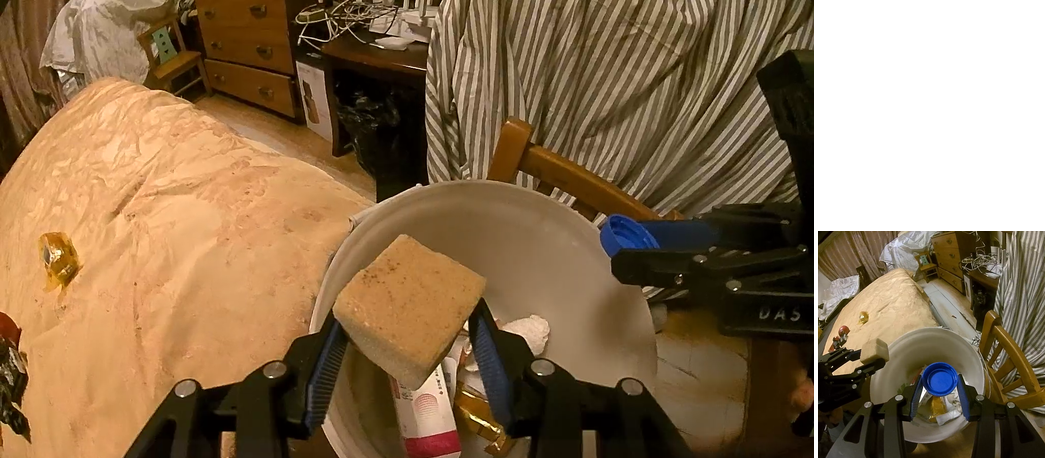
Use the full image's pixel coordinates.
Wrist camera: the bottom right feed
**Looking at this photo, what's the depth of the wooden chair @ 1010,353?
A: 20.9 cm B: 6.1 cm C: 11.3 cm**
A: 20.9 cm

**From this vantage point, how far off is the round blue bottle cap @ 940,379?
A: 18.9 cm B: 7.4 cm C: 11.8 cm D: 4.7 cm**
C: 11.8 cm

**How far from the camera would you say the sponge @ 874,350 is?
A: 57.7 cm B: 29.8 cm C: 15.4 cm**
C: 15.4 cm

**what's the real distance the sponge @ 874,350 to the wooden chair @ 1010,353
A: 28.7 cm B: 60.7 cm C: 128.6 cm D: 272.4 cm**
A: 28.7 cm

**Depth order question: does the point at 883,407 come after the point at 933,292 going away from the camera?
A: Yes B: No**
B: No

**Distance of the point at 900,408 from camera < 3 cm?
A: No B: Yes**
A: No

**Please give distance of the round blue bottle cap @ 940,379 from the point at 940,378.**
0.2 cm

